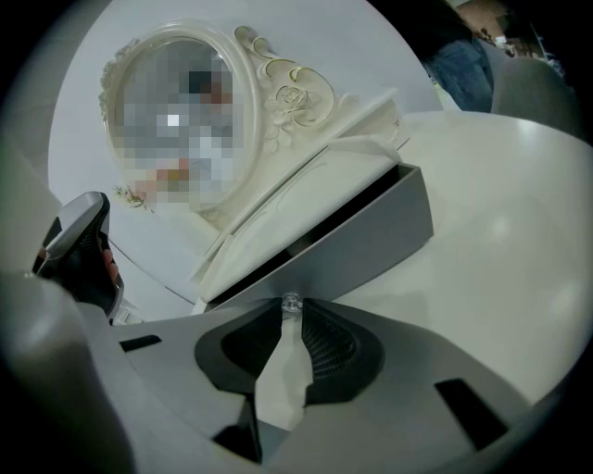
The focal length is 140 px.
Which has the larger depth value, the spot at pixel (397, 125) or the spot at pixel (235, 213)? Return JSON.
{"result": "spot at pixel (235, 213)"}
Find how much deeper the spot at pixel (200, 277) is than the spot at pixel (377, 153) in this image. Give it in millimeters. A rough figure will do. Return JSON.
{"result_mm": 296}
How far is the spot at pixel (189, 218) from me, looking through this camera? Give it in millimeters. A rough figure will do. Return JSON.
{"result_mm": 333}
